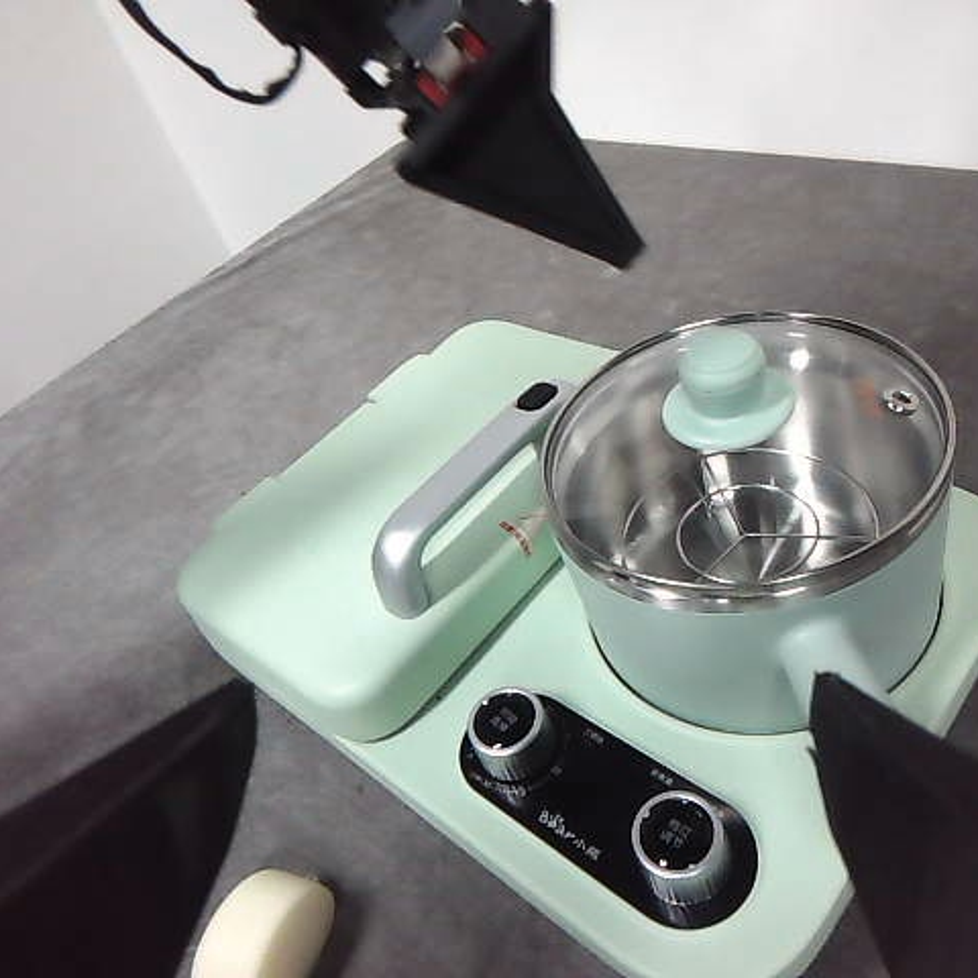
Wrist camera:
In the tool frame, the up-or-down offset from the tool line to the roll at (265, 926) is 23cm down.
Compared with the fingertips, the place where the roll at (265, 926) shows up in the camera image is lower.
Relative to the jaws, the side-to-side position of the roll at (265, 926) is 11cm to the left.
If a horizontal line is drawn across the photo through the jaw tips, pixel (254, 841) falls below it.
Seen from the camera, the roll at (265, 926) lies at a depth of 38cm.
